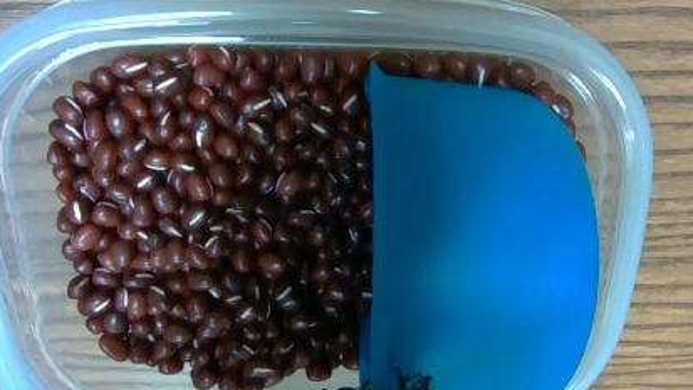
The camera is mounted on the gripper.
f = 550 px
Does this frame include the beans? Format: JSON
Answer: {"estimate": true}
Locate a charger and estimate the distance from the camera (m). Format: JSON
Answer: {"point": null, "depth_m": null}
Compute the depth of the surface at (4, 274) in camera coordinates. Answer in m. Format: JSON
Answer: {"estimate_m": 0.128}
